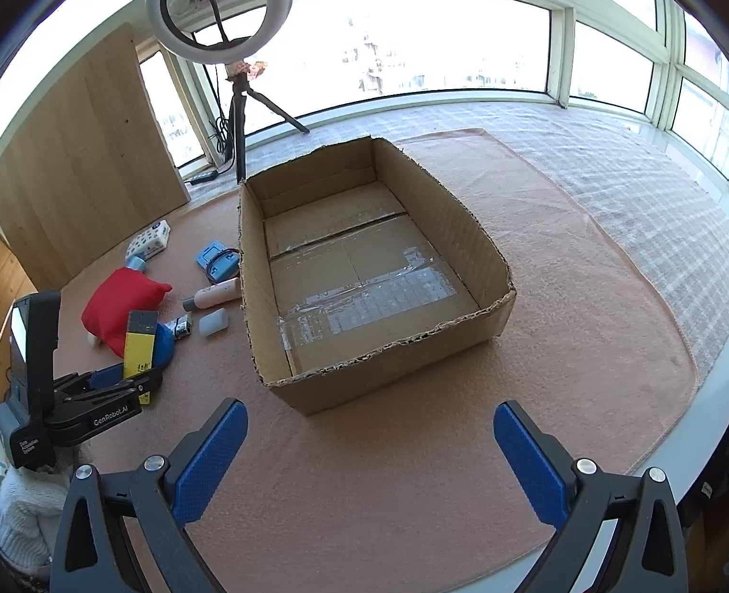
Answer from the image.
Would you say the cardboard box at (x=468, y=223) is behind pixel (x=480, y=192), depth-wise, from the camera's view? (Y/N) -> N
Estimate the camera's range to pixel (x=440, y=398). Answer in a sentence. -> The depth is 18.7 centimetres.
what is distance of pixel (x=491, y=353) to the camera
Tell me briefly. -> About 20.0 centimetres from the camera.
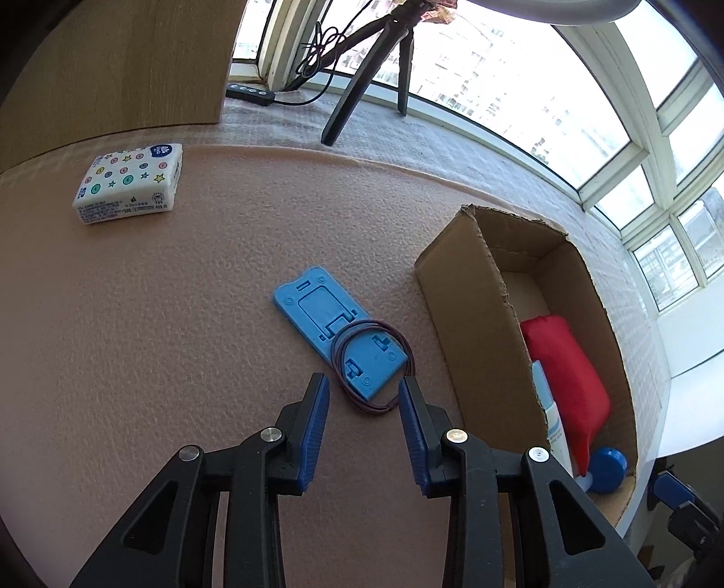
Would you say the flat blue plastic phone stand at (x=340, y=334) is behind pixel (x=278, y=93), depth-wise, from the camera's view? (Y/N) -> N
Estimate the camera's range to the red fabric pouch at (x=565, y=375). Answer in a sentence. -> The depth is 14.3 centimetres.
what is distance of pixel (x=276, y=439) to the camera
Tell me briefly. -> About 7.2 centimetres from the camera.
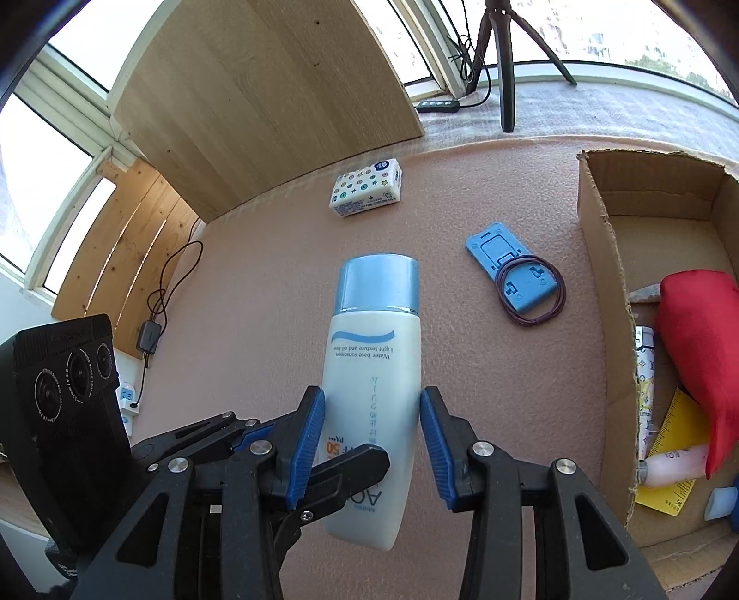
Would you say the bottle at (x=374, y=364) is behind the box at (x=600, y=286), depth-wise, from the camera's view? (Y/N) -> N
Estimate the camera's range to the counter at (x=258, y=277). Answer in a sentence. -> The depth is 34.6 centimetres.
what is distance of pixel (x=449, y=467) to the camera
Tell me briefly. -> About 6.9 centimetres from the camera.
